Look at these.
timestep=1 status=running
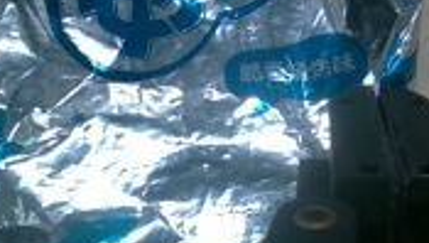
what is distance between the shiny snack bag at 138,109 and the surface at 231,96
1.6 cm
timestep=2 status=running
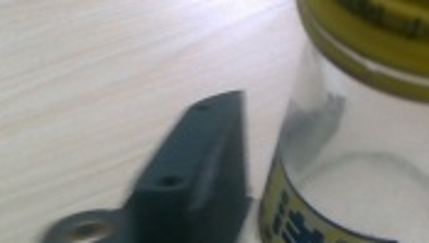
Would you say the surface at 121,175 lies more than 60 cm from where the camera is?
no
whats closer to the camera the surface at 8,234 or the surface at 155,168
the surface at 155,168
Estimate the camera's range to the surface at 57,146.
29.4 cm
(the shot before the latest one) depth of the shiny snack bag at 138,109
9.8 cm
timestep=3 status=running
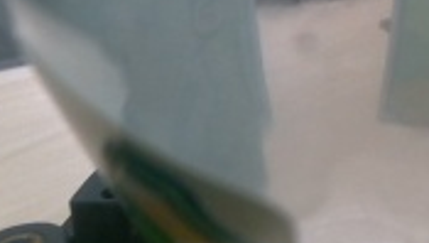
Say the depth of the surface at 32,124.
42.0 cm
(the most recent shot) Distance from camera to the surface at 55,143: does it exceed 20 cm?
yes
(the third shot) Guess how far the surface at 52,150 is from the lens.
39.5 cm
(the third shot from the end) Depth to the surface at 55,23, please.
10.4 cm
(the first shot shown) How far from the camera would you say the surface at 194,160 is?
9.4 cm
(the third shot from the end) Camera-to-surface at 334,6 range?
10.5 cm
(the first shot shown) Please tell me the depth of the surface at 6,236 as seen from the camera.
9.1 cm
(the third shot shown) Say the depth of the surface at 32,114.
42.8 cm
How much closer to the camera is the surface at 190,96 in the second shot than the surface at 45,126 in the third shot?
10.9 cm
